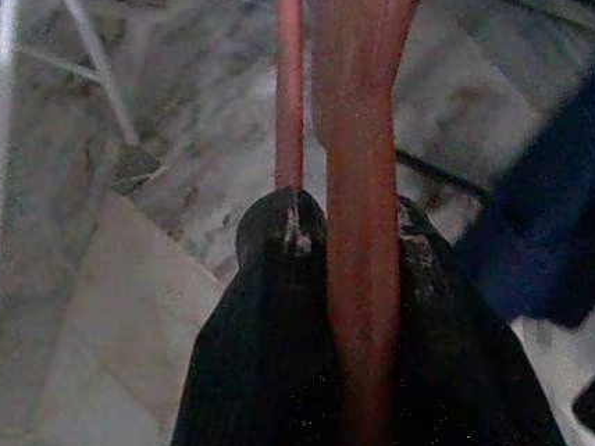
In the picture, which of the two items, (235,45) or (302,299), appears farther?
(235,45)

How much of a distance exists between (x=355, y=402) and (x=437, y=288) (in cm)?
1.6

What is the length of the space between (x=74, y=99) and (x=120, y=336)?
0.464m

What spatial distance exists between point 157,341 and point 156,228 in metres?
0.185

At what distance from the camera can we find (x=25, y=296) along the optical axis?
31.81 inches

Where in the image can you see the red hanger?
(362, 84)

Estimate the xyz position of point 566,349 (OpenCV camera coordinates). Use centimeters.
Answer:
(41.8, 19.6, 88.7)

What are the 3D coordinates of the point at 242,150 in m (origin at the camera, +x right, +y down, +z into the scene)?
(-0.097, -0.129, 0.997)

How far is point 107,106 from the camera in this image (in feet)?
3.307

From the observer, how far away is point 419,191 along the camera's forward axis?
0.999 metres

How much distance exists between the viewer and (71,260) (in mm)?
847

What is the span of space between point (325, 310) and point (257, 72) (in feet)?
3.587

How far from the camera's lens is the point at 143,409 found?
0.751 meters

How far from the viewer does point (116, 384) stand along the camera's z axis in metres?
0.763

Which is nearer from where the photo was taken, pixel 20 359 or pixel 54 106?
pixel 20 359

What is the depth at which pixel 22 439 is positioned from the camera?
713 mm

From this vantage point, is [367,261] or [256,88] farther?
[256,88]

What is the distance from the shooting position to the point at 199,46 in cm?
112.9
